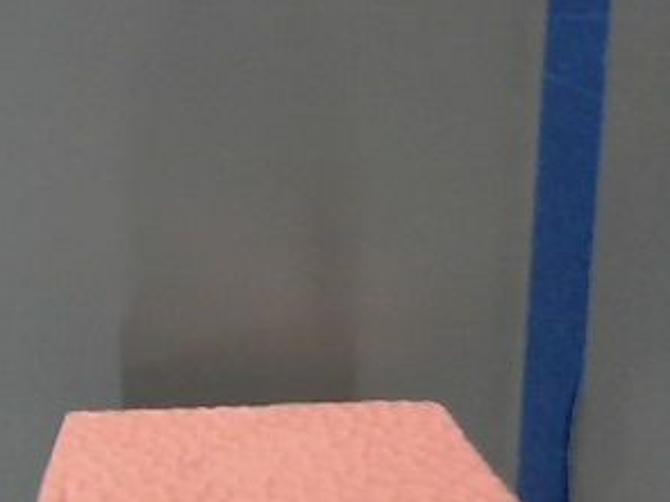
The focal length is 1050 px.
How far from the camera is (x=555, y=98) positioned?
0.17m

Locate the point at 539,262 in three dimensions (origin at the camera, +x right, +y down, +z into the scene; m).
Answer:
(0.033, 0.002, 0.179)

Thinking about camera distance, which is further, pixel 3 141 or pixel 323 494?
pixel 3 141

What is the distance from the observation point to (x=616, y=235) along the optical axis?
0.18m

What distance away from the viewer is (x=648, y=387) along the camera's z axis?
18.5cm

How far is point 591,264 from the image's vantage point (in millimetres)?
181

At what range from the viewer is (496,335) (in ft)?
0.60

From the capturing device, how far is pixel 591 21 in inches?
6.80

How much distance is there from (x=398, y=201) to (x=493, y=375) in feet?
0.11

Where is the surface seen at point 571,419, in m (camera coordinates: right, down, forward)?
(0.039, 0.028, 0.184)

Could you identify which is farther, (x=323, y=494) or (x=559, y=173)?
(x=559, y=173)

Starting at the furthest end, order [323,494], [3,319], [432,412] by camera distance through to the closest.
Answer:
[3,319]
[432,412]
[323,494]

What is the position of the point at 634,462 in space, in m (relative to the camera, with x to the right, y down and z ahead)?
(0.051, 0.036, 0.187)

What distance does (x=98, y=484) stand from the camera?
123mm

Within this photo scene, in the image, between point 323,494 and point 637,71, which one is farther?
point 637,71

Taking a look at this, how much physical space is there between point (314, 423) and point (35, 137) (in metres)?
0.07

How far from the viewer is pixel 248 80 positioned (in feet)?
0.56

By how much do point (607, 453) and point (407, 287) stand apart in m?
0.04

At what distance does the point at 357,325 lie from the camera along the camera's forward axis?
18.0cm

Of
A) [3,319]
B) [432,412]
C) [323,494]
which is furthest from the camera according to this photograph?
[3,319]

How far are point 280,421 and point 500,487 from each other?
0.105 feet

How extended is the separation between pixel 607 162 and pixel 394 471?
72mm

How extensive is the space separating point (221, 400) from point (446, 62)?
68 mm
